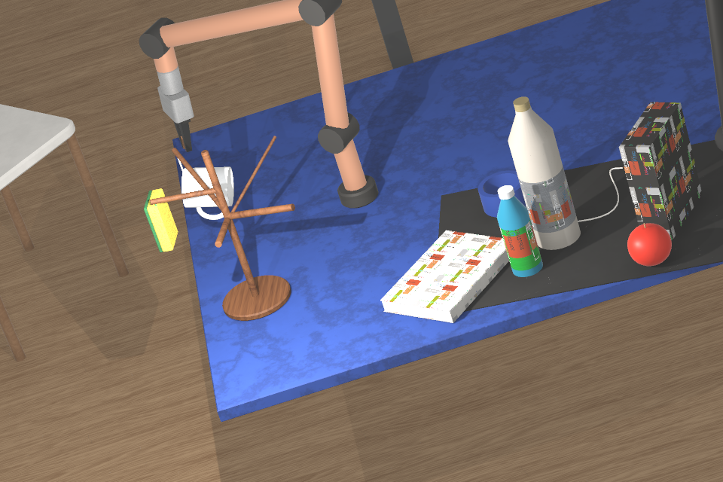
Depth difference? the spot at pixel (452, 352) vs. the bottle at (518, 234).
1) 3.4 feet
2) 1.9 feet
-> 1)
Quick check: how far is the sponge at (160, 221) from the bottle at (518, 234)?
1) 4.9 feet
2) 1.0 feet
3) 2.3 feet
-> 3)
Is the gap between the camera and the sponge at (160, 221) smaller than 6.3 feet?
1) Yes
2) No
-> 2)
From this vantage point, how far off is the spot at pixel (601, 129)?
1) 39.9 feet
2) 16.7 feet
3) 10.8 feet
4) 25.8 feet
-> 2)
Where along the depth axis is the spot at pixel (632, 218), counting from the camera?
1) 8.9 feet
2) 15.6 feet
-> 2)
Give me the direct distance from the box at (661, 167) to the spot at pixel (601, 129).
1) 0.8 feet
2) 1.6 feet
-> 2)
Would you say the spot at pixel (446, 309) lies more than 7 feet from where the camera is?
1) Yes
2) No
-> 1)
